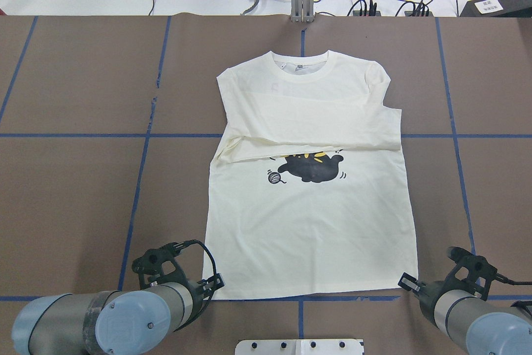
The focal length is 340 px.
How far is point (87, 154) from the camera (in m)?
0.87
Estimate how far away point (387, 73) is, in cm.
96.7
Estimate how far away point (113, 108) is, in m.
0.93
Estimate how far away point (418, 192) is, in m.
0.85
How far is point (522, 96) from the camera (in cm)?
94.7
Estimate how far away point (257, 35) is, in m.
1.02
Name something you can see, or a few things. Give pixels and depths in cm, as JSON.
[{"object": "aluminium frame post", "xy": [302, 11], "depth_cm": 98.9}, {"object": "black power adapter box", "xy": [496, 8], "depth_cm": 111.7}]
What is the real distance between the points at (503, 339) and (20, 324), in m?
0.59
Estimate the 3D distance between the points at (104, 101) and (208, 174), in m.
0.37
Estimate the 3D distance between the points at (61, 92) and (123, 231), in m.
0.45
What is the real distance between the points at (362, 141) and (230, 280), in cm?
45.8
